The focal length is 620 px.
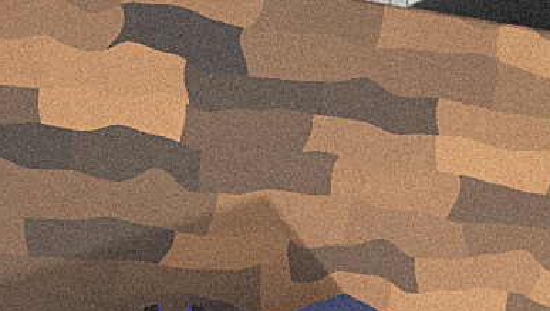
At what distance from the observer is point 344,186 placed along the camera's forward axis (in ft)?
0.906

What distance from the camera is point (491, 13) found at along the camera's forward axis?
45.6cm

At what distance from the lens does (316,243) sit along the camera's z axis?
0.893 feet

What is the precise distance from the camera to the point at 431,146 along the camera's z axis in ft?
0.948

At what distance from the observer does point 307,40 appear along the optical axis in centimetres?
27.1

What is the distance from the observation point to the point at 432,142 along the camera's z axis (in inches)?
11.38

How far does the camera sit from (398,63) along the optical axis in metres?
0.284
